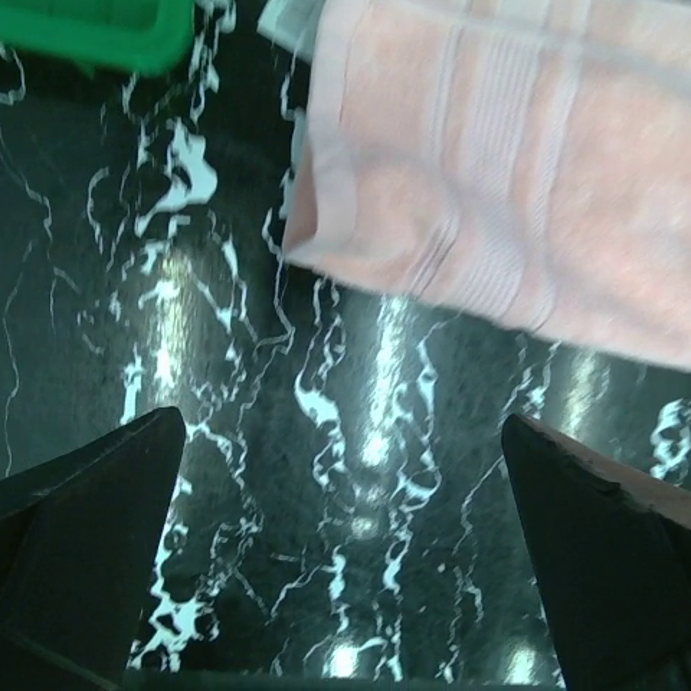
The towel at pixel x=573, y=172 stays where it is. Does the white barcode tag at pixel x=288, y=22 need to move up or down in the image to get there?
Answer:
down
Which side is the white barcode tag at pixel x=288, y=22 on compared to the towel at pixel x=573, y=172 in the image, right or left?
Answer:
left
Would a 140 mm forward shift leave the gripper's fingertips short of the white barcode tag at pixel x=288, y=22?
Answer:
Yes.
